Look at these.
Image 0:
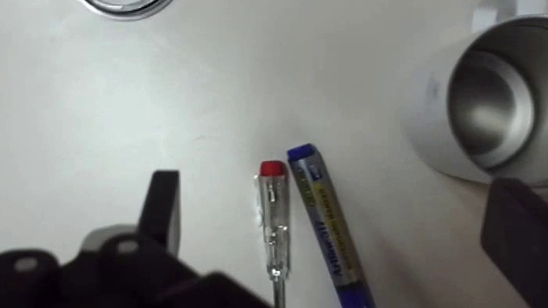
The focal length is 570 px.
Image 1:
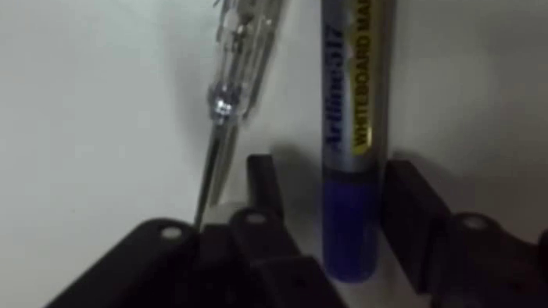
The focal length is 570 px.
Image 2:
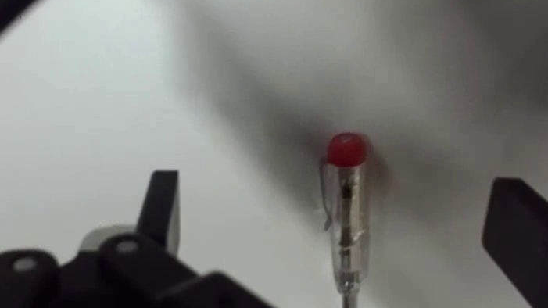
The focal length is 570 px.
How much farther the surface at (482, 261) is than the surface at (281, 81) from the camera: 0.042 m.
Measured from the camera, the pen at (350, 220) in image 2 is 0.253 m away.
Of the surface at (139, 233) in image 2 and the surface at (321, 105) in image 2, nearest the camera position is the surface at (139, 233) in image 2.
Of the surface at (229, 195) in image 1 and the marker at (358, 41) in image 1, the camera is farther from the surface at (229, 195) in image 1.
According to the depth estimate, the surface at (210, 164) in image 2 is 0.249 m from the camera.
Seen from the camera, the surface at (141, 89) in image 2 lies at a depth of 0.233 m.
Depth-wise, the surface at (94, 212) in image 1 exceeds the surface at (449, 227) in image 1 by 0.074 m.
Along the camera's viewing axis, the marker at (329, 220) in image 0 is 0.363 m out.
